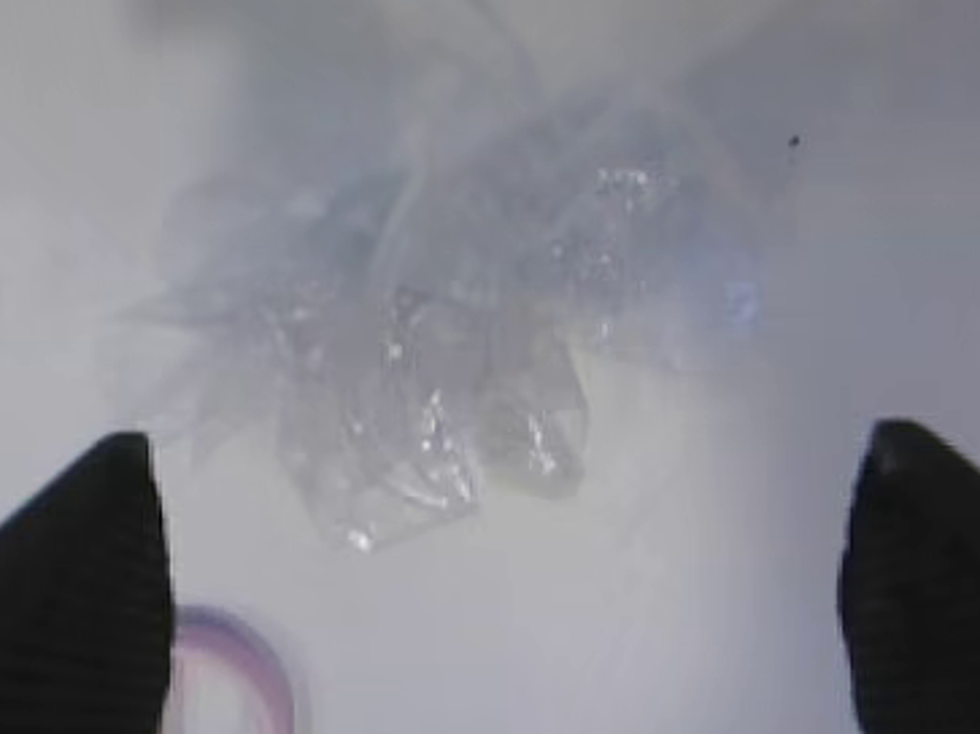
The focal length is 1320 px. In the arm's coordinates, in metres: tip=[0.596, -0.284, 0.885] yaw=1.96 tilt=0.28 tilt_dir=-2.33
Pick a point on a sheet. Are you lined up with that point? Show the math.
Sheet: at (457, 303)
Where the gripper would land: (556, 252)
Gap right in the image ≈ -0.015 m
Gap up in the image ≈ -0.009 m
Image right, in the arm's axes = (cos(yaw), sin(yaw)) = (cos(1.96), sin(1.96)) = (-0.379, 0.925)
Image up, in the arm's axes = (-sin(yaw), cos(yaw)) = (-0.925, -0.379)
Move = gap right · image right + gap up · image up = -0.015 · (-0.379, 0.925) + (-0.009) · (-0.925, -0.379) = (0.014, -0.010) m
Target = tip + move = (0.596, -0.284) + (0.014, -0.010) = (0.610, -0.294) m
Length of the move = √(0.014² + (-0.010)²) = 0.017 m
Lined up (within 0.02 m)? 0.017 < 0.02, so yes
